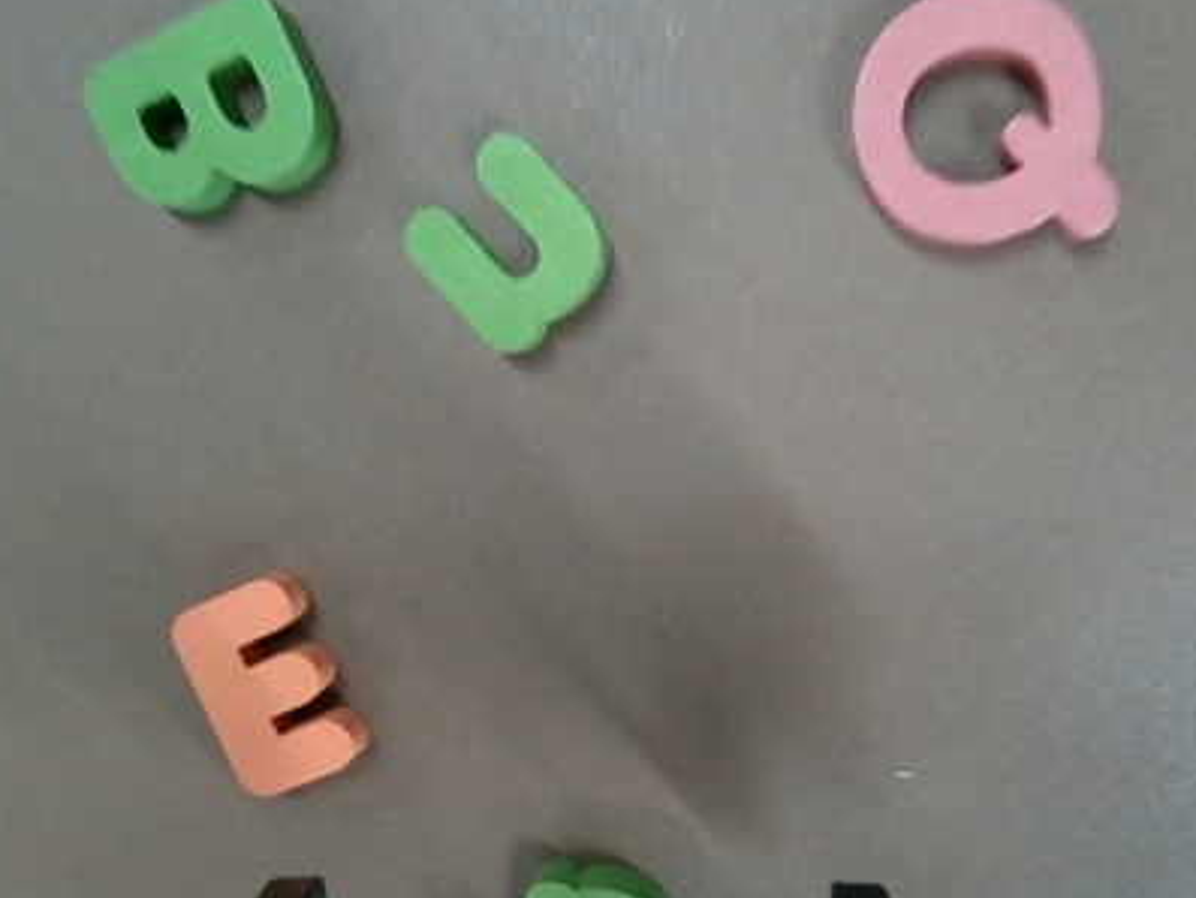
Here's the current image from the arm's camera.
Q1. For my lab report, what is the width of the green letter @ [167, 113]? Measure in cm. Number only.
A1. 3.3

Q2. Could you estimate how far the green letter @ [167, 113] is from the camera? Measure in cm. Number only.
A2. 16.9

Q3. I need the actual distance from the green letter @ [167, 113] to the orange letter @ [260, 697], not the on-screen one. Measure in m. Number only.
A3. 0.087

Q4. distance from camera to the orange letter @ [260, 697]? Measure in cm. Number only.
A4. 17.9

